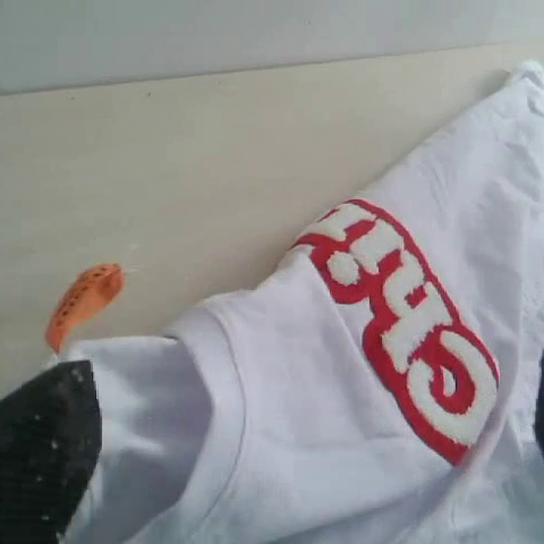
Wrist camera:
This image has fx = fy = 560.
> aim check on the white T-shirt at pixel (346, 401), tolerance 5 cm
no
> In this image, how far are the gripper's fingertips from the logo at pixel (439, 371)? I need it in centimeters.
approx. 20.7 cm
> How far in front of the tool tip does the white T-shirt sit along the tool axis, ignoring sideways offset? I need it in centimeters.
approx. 12.7 cm
